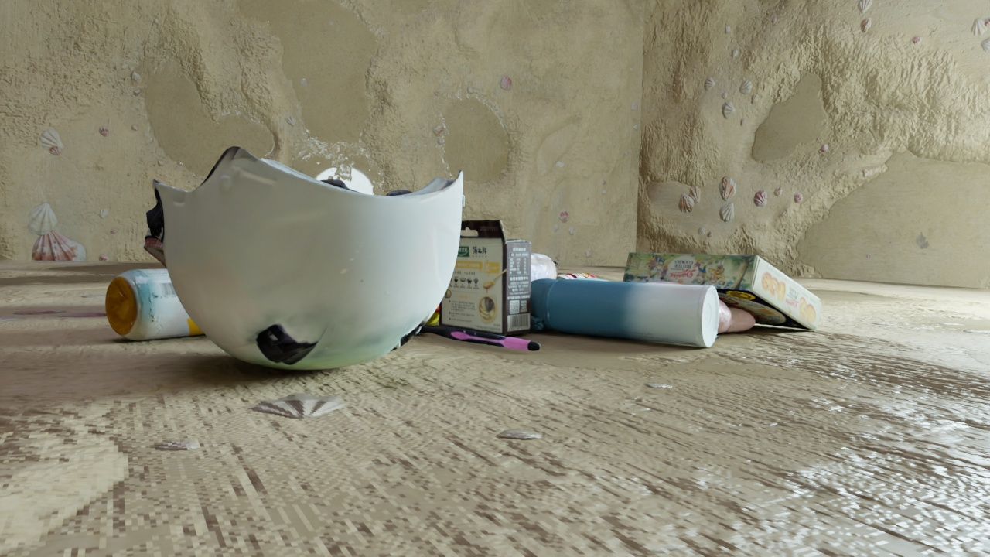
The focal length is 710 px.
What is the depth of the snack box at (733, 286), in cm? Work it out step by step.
Edges: (630, 252), (821, 314)
Actual size parallel to the image plane ≈ 25.7 cm
Apparent size = sqrt((821 - 630)^2 + (314 - 252)^2) = 201 px
Distance = focal length * actual size / apparent size = 710 * 25.7 / 201 = 90.8 cm
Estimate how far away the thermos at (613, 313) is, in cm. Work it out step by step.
Edges: (530, 305), (719, 318)
Actual size parallel to the image plane ≈ 20.8 cm
Apparent size = sqrt((719 - 530)^2 + (318 - 305)^2) = 189 px
Distance = focal length * actual size / apparent size = 710 * 20.8 / 189 = 78.1 cm
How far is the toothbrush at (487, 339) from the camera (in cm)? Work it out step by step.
Edges: (421, 328), (540, 346)
Actual size parallel to the image plane ≈ 12.3 cm
Apparent size = sqrt((540 - 421)^2 + (346 - 328)^2) = 120 px
Distance = focal length * actual size / apparent size = 710 * 12.3 / 120 = 72.8 cm
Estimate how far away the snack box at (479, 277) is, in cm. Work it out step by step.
Edges: (485, 220), (485, 331)
Actual size parallel to the image plane ≈ 12.8 cm
Apparent size = 331 - 220 = 111 px
Distance = focal length * actual size / apparent size = 710 * 12.8 / 111 = 81.9 cm
